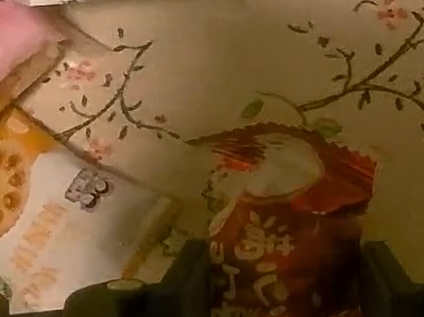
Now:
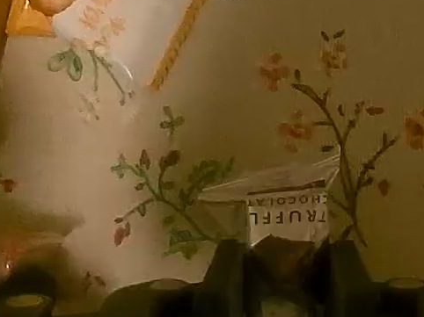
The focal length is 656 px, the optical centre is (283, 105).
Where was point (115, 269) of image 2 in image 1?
out of view
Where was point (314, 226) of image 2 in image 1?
out of view
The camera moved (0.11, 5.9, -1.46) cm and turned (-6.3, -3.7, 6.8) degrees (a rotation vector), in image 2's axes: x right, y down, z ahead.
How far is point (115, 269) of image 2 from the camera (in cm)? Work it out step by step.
Same point in image 1: out of view, so can't triangulate
Depth ≈ 18.6 cm
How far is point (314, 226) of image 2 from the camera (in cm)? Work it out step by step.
Same point in image 1: out of view, so can't triangulate
Depth ≈ 13.6 cm
